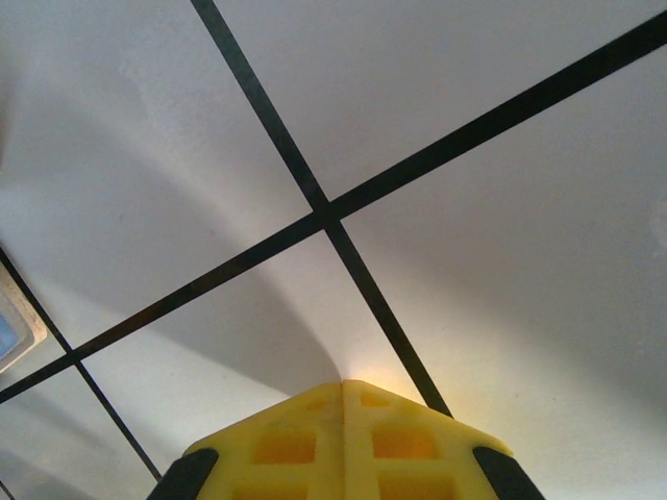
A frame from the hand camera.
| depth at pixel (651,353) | 0.067 meters |
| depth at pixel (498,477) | 0.056 meters |
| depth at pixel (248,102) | 0.077 meters |
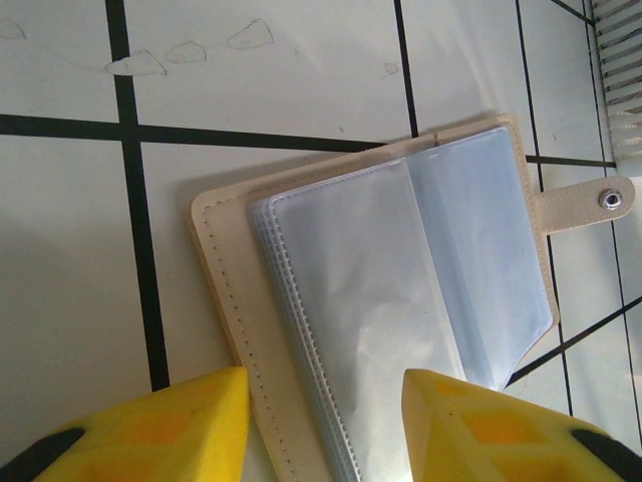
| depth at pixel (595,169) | 0.256 meters |
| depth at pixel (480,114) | 0.177 meters |
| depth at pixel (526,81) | 0.207 meters |
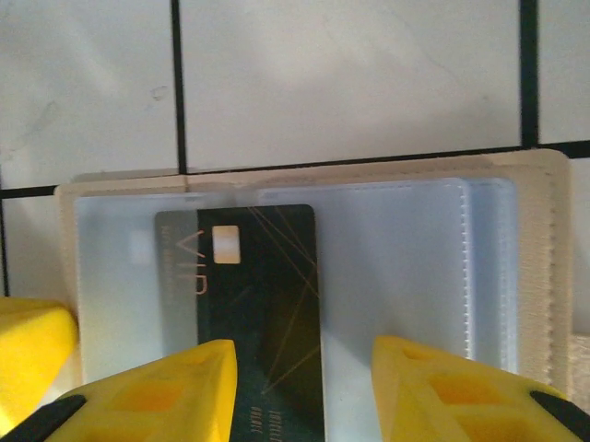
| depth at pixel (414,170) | 0.092 meters |
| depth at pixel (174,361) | 0.078 meters |
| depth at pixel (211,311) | 0.109 meters |
